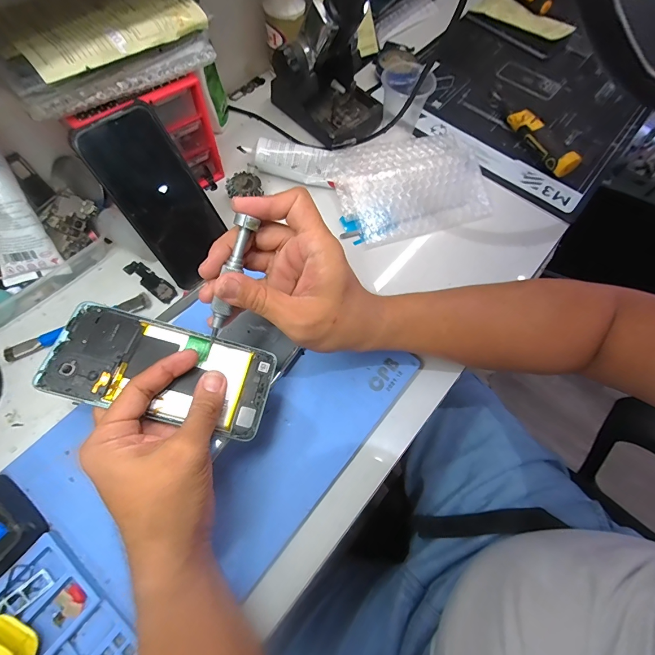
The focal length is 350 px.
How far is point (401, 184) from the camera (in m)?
0.416
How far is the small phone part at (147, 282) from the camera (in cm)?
38.6
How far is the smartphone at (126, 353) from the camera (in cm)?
28.0
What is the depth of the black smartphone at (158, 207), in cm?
34.9
